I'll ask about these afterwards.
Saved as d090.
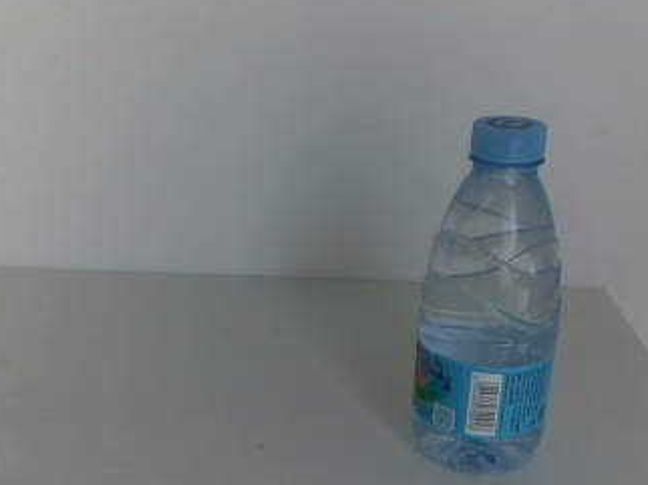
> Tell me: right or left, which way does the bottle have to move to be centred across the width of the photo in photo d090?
left
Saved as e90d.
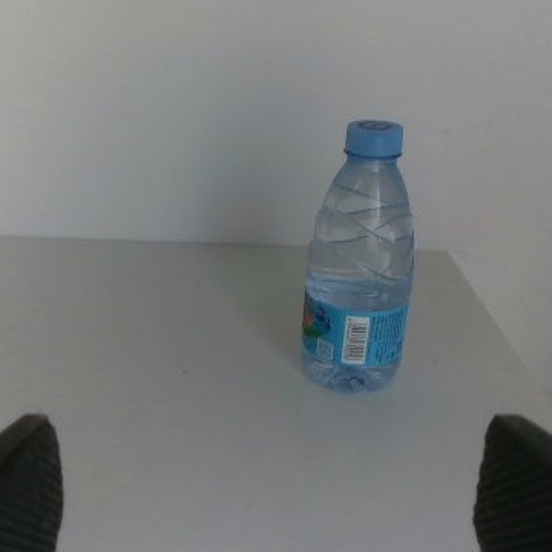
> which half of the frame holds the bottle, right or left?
right
